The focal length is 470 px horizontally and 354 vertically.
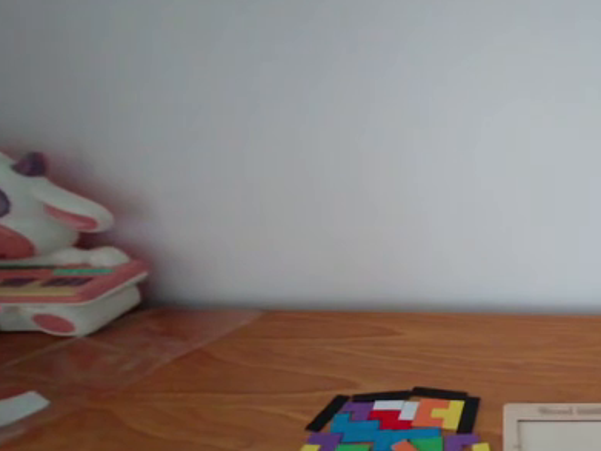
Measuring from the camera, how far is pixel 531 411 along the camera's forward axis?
394mm

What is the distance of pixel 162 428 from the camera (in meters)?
0.52

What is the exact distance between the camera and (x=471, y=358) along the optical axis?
506mm

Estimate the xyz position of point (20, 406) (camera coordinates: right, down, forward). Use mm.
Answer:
(-276, 258, 629)

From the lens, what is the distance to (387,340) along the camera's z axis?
59.1cm

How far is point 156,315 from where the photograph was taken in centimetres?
83.9

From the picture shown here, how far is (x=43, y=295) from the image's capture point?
2.387 ft

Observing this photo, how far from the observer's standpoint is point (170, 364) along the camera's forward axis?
65.1 centimetres

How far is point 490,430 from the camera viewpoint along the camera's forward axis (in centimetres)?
38.8

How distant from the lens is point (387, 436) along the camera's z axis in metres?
0.42
